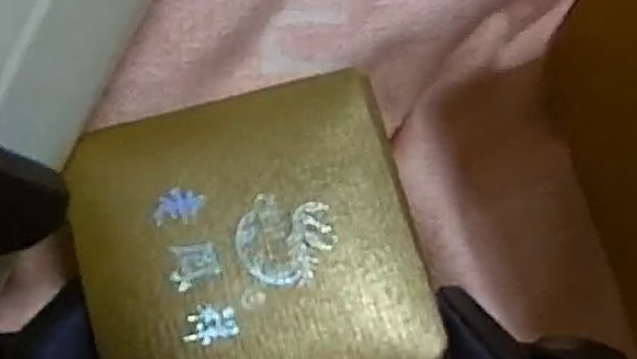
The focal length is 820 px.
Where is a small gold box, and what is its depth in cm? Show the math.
Pixel: (251, 265)
Edge pixels: (88, 304), (410, 224)
Apparent size = sqrt((410 - 88)^2 + (304 - 224)^2) = 332 px
True size ≈ 4.9 cm
Depth = focal length * true size / apparent size = 820 * 4.9 / 332 = 12.1 cm
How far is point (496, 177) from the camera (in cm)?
18.0
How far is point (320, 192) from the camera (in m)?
0.122
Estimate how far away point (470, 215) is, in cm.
17.5
